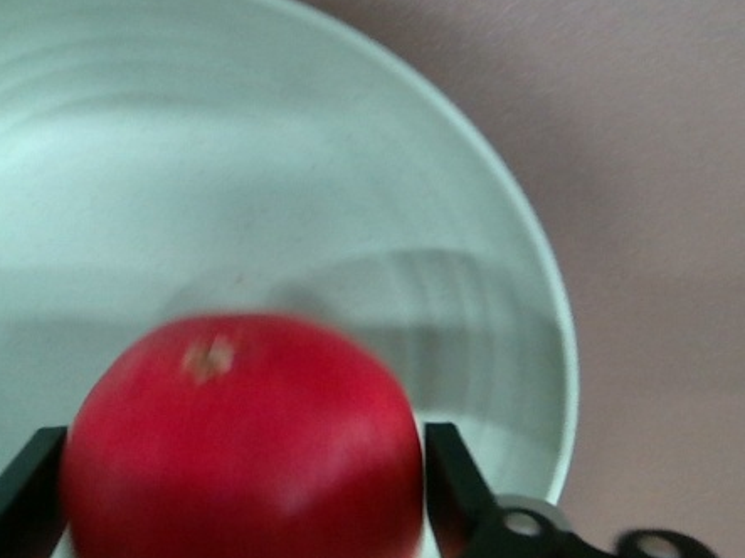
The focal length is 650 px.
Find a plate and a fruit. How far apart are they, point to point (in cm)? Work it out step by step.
Plate: at (69, 157), depth ~ 17.5 cm
Fruit: at (241, 474), depth ~ 10.2 cm
Difference across the image ~ 7.6 cm
Depth difference = 17.5 - 10.2 = 7.3 cm
Distance = sqrt(difference across the image**2 + depth difference**2) = sqrt(7.6**2 + 7.3**2) = 10.5 cm
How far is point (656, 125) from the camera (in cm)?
16.6
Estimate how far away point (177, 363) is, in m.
0.116
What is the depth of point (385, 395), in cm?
12.4
